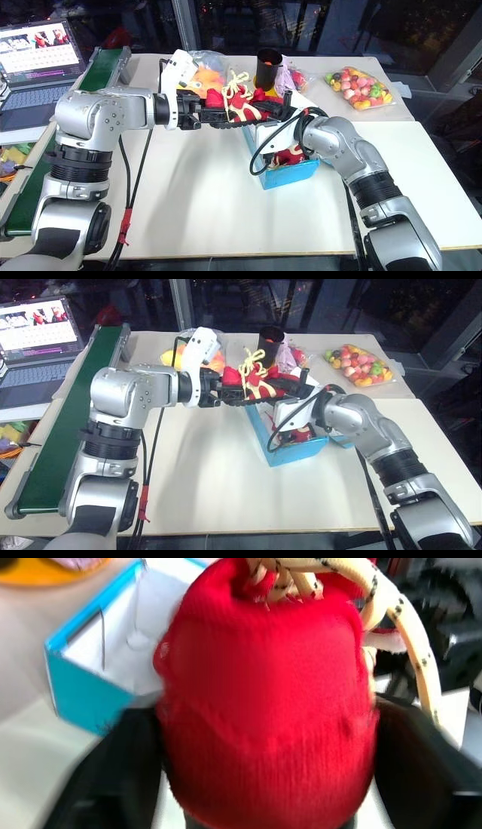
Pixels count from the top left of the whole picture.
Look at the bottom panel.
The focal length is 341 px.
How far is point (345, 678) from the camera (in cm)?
7.2
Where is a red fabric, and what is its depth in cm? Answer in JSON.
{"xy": [266, 718], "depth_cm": 6.9}
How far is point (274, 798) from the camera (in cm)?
7.1
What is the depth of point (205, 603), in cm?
7.5
